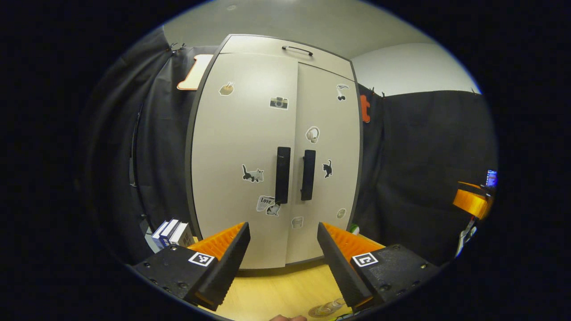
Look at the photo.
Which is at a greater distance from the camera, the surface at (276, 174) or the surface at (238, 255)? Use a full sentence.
Of the surface at (276, 174) and the surface at (238, 255), the one with the larger depth is the surface at (276, 174).
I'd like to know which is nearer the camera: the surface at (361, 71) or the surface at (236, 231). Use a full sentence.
Of the surface at (361, 71) and the surface at (236, 231), nearest the camera position is the surface at (236, 231).
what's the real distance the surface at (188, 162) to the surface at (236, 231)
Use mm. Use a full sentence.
Measured point to point, the surface at (188, 162) and the surface at (236, 231) are 241 mm apart.
